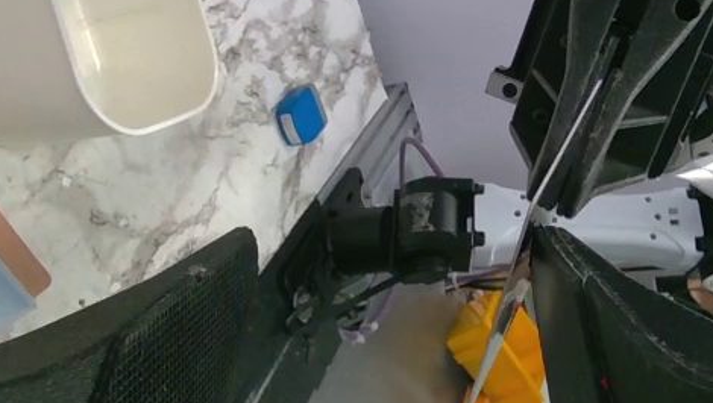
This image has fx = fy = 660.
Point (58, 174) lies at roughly 36.9 cm from the camera.
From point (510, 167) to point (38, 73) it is 68.8 cm.
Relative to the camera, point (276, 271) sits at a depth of 55.5 cm.
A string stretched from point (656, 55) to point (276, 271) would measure 40.9 cm.
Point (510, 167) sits 88.3 cm from the camera.
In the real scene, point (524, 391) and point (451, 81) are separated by 43.8 cm, point to point.
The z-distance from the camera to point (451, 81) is 84.3 cm.
